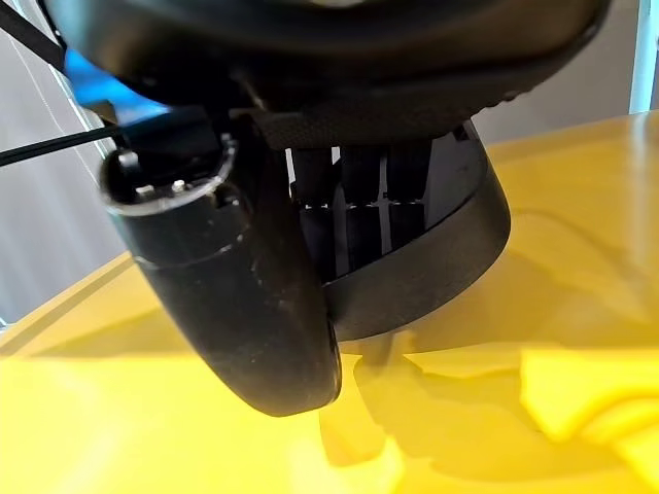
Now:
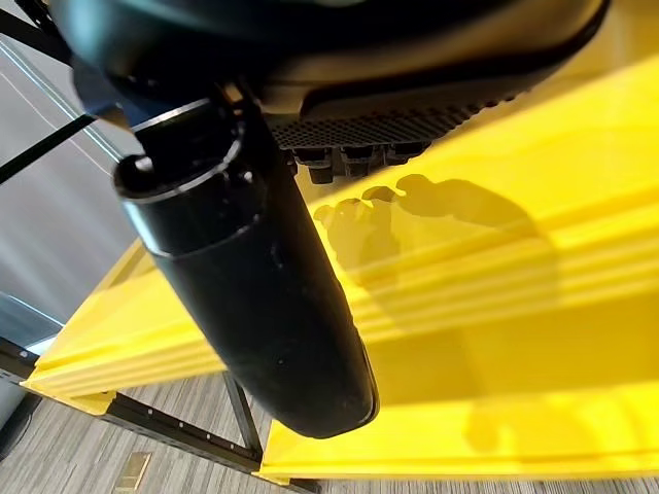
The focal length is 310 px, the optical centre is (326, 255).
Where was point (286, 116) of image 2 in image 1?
on the gripper
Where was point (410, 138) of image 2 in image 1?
on the gripper
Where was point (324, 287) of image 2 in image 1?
on the gripper
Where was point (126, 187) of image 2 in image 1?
on the gripper
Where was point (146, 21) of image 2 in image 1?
on the gripper
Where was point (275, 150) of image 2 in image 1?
on the gripper
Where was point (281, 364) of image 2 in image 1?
on the gripper
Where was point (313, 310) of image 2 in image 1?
on the gripper
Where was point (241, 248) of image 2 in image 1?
on the gripper
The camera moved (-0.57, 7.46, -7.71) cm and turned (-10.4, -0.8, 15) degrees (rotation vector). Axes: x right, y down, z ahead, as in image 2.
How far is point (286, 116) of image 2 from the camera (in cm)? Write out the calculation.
In image 1: it moves with the camera, so can't triangulate
Depth by eye: about 6.6 cm
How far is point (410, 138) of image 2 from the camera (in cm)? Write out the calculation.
In image 1: it moves with the camera, so can't triangulate
Depth by eye: about 7.9 cm
